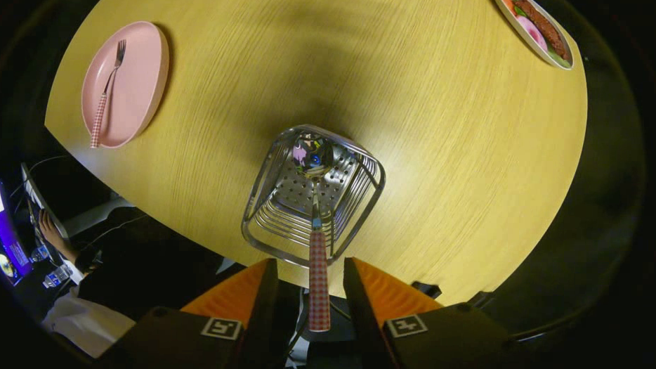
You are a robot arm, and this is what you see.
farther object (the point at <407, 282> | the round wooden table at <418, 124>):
the point at <407, 282>
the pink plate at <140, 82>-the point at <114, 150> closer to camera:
the pink plate at <140, 82>
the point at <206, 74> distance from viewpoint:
0.211 meters
